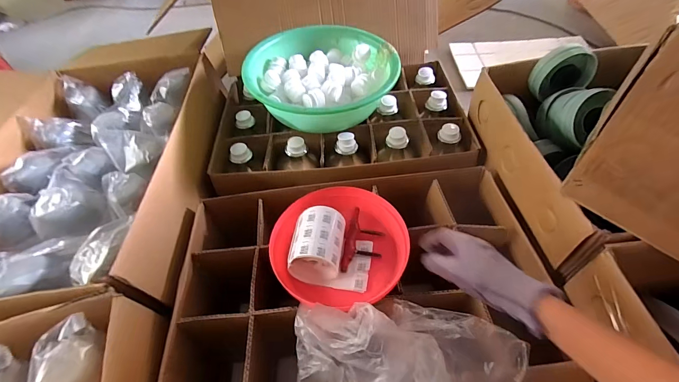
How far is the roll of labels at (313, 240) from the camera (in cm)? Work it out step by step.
Edge pixels: (317, 205), (317, 285)
True span across the line of sight ≈ 13.5 cm
Apparent span = 285 - 205 = 80 px
Focal length ≈ 330 px
Distance from the camera = focal length * true span / apparent span = 330 * 13.5 / 80 = 55.7 cm
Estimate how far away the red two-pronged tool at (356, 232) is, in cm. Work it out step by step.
Edge pixels: (356, 207), (346, 272)
True span across the line of sight ≈ 11.7 cm
Apparent span = sqrt((356 - 346)^2 + (272 - 207)^2) = 66 px
Distance from the camera = focal length * true span / apparent span = 330 * 11.7 / 66 = 58.5 cm
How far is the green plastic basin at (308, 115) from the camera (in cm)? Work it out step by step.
Edge pixels: (241, 75), (400, 75)
True span across the line of sight ≈ 39.1 cm
Apparent span = 400 - 241 = 159 px
Distance from the camera = focal length * true span / apparent span = 330 * 39.1 / 159 = 81.2 cm
